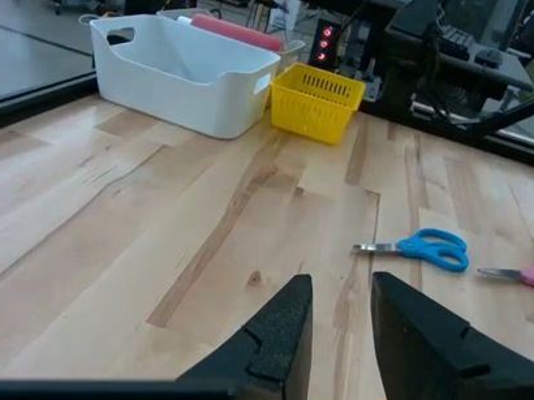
1. Along the direction of approach, how far does the white bin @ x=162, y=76 lie ahead of the tips, in centimetres? Roughly is fine.
The remaining forward travel before the fingers are even with the white bin is 38 centimeters.
2. pointing at the white bin: required horizontal and vertical move
In centimetres, please. Roughly is fine.
To center the white bin on the tool axis, the gripper moves 17 centimeters to the left and 4 centimeters up.
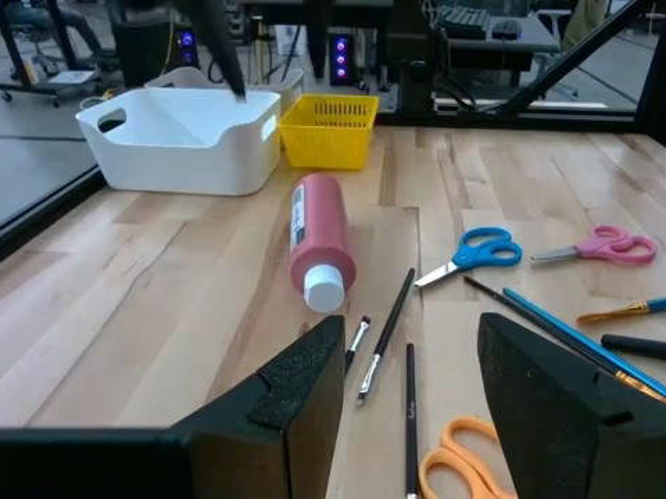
3. Along the direction of approach, how far does the orange scissors @ x=450, y=455 lie ahead of the tips, in centimetres? Roughly is fine.
The remaining forward travel before the fingers are even with the orange scissors @ x=450, y=455 is 9 centimeters.
4. pointing at the orange scissors @ x=450, y=455: required horizontal and vertical move
In centimetres, please. Roughly is fine.
To center the orange scissors @ x=450, y=455 on the tool axis, the gripper moves 3 centimeters to the right and 12 centimeters down.
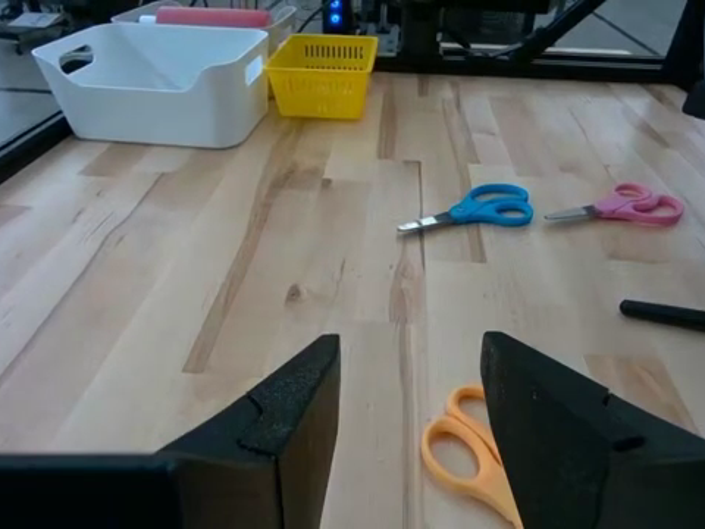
5. Along the direction of approach, how far does the blue scissors @ x=472, y=210 lie ahead of the tips, in centimetres? Roughly is fine.
The remaining forward travel before the fingers are even with the blue scissors @ x=472, y=210 is 27 centimeters.
6. pointing at the orange scissors @ x=485, y=487: required horizontal and vertical move
In centimetres, please. Roughly is fine.
To center the orange scissors @ x=485, y=487 on the tool axis, the gripper moves 4 centimeters to the right and 10 centimeters down.
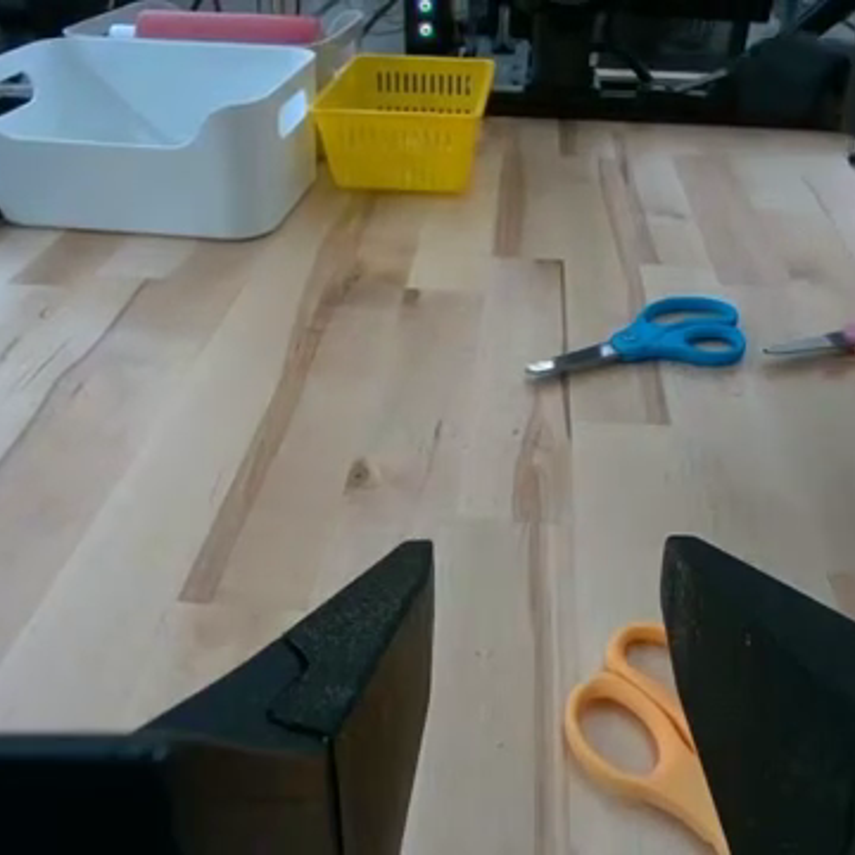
7. Along the direction of approach, how far does the orange scissors @ x=673, y=787 lie ahead of the tips, in centimetres? Roughly is fine.
The remaining forward travel before the fingers are even with the orange scissors @ x=673, y=787 is 6 centimeters.
8. pointing at the orange scissors @ x=673, y=787: required horizontal and vertical move
In centimetres, please. Roughly is fine.
To center the orange scissors @ x=673, y=787 on the tool axis, the gripper moves 4 centimeters to the right and 10 centimeters down.
